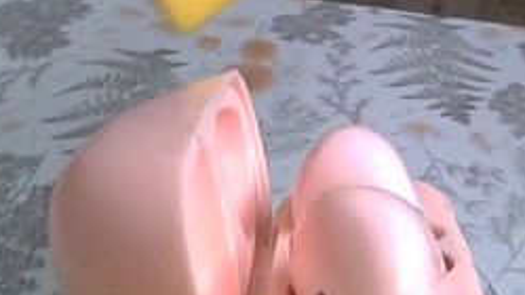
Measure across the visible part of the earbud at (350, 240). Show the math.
Physical span ≈ 1.2 cm
Edges: (292, 240), (433, 240)
Apparent span = 433 - 292 = 141 px
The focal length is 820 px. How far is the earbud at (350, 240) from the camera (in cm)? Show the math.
Depth = focal length * physical span / apparent span = 820 * 1.2 / 141 = 7.0 cm
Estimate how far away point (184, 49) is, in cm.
62.0
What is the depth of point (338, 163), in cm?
7.5
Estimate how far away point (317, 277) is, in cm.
6.7
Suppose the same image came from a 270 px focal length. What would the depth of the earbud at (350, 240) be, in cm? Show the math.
Depth = focal length * physical span / apparent span = 270 * 1.2 / 141 = 2.3 cm
